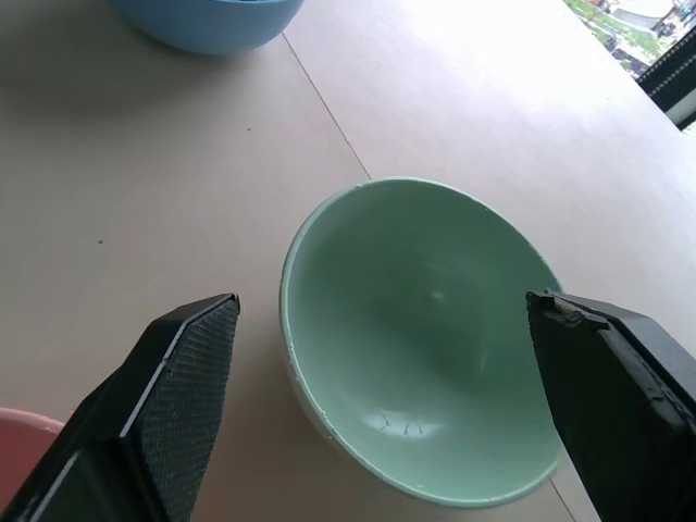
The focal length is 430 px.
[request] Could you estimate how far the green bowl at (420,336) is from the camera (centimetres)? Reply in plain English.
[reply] Close to 22.0 centimetres.
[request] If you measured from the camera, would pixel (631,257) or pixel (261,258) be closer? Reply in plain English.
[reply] Pixel (261,258), I think.
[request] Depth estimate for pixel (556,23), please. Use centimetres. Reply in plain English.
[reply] Depth: 52.0 centimetres.
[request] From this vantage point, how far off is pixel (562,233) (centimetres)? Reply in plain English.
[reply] 32.6 centimetres, roughly.
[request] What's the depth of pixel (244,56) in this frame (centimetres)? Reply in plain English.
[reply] I'd estimate 28.4 centimetres.
